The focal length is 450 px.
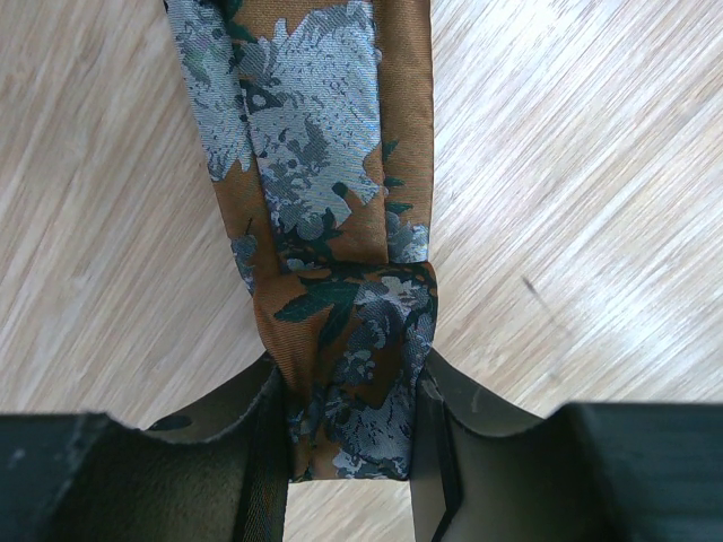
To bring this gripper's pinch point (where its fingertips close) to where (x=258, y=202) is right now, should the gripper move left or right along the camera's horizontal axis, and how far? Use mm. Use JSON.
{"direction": "left", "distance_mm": 27}

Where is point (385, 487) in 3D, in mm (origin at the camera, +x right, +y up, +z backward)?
(10, -94, -194)

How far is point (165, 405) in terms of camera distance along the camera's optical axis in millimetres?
162

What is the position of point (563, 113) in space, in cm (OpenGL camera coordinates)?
(5.7, 4.6, -12.6)

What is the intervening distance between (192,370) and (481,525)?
0.13 m

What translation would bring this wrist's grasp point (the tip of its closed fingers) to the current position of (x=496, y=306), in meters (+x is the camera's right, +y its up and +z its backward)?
(0.050, 0.007, -0.006)

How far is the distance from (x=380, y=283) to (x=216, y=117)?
0.06 metres

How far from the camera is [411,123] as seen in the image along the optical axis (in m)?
0.13

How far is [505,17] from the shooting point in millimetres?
113

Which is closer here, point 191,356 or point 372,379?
point 372,379

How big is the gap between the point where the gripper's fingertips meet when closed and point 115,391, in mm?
88

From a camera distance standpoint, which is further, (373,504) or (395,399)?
(373,504)

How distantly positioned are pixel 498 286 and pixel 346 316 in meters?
0.07

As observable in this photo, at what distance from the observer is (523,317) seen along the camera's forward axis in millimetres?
158

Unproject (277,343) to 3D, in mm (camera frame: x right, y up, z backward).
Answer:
(-21, -17, -107)

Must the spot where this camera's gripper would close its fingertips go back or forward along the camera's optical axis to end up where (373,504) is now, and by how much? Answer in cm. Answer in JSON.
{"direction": "forward", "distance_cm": 4.9}

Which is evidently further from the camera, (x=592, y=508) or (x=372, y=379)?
(x=372, y=379)

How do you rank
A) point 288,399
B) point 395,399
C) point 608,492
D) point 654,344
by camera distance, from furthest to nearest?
point 654,344, point 395,399, point 288,399, point 608,492

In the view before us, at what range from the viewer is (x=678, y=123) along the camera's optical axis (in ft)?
0.43

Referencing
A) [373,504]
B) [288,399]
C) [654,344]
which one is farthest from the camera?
[373,504]

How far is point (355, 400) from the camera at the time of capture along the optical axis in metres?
0.12

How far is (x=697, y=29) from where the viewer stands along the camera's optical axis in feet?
0.39

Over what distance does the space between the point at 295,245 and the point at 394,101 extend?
1.97 inches

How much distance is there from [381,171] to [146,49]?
0.220 ft

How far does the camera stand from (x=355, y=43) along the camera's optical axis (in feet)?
0.38

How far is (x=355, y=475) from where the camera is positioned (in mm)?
128
